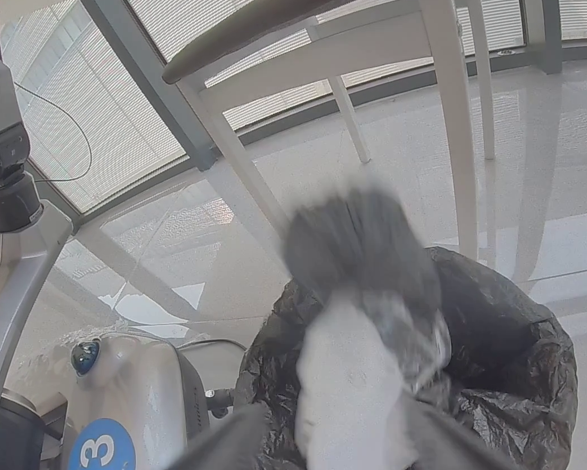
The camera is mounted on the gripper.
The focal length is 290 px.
Prompt: Can you tell how far the point at (390, 180) is from the camera?
A) 37 cm
B) 69 cm
Response: B

Prompt: I need to know which of the point at (202, 340) and the point at (489, 27) is farther from the camera.
A) the point at (489, 27)
B) the point at (202, 340)
Response: A

Prompt: From where this photo was taken, how far away is the point at (519, 185)?
A) 30 cm
B) 49 cm
Response: B

Prompt: How far away from the viewer does the point at (78, 105) sit?
A) 126 cm
B) 66 cm
Response: A

Prompt: How far is the point at (260, 132) from me, looking through this camera?
A) 57 cm
B) 125 cm
C) 12 cm
D) 26 cm
Response: B

Prompt: Tell me if the point at (88, 310) is nearer to the camera than 200 cm.
A) Yes
B) No
Response: A

Prompt: From the point at (489, 27), how far is the point at (519, 185)?
A) 156 cm
B) 20 cm
C) 78 cm
D) 39 cm
Response: C

